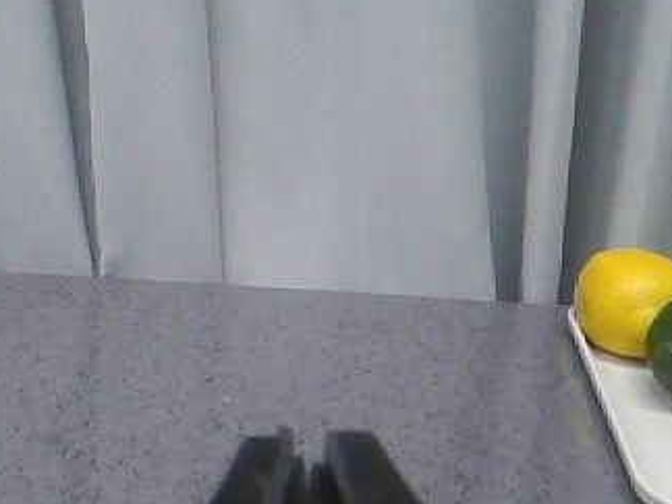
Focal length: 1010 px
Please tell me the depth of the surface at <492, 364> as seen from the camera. 60.3 cm
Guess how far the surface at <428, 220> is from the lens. 69.4 cm
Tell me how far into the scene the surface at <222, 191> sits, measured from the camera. 68.9 cm
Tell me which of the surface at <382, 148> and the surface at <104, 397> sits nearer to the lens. the surface at <104, 397>
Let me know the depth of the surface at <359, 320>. 65.8 cm
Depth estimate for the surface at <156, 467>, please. 46.7 cm
